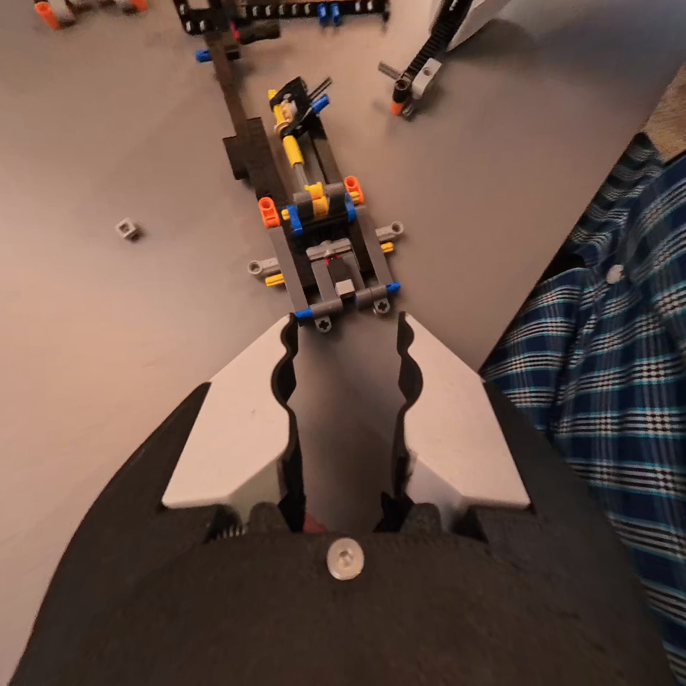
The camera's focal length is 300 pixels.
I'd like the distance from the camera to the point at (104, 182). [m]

0.172 m

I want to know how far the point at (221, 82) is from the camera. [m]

0.173 m

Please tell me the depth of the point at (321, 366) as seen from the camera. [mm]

162 mm

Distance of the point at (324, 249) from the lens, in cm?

16.1 cm

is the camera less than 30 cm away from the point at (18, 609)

yes

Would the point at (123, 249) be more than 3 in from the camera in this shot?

yes

